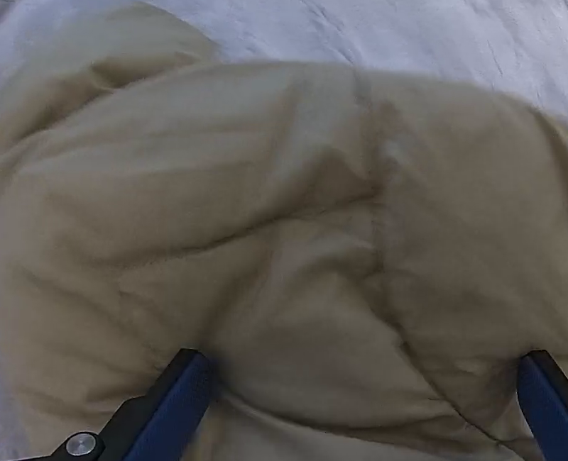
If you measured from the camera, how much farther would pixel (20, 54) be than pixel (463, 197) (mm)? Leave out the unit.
170

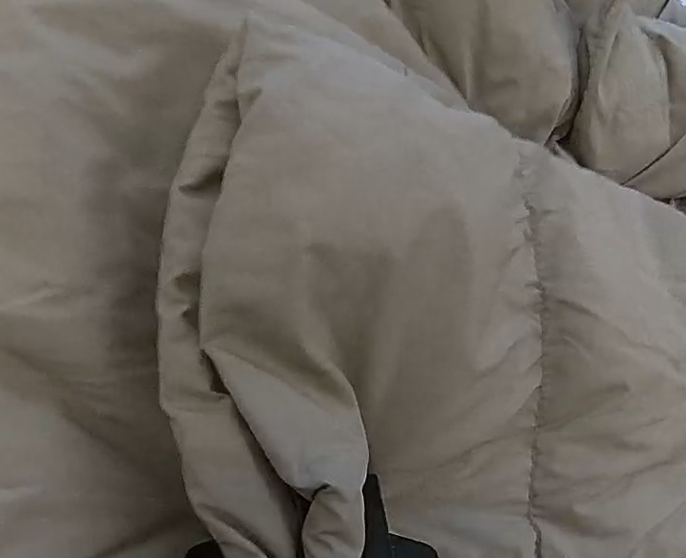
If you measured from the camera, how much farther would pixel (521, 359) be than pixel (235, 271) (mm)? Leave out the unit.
30

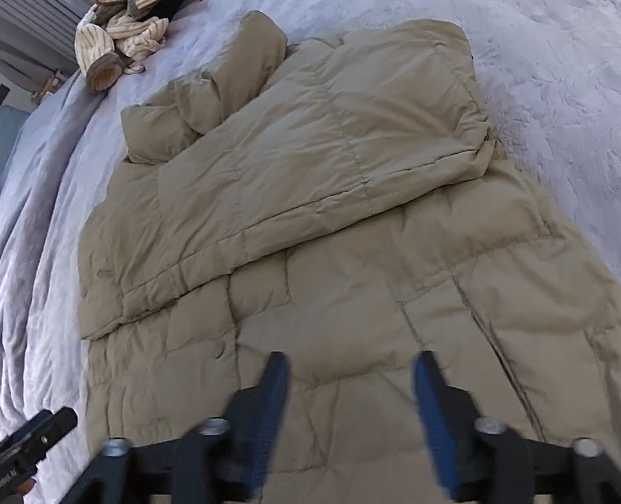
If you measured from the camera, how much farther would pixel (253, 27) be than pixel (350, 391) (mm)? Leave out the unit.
128

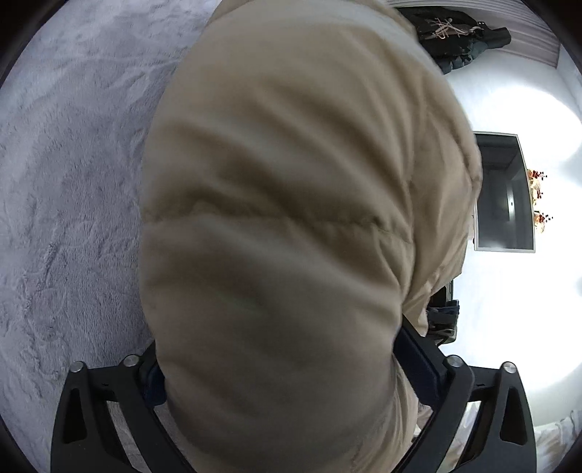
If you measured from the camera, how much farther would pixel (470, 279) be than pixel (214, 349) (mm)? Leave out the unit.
996

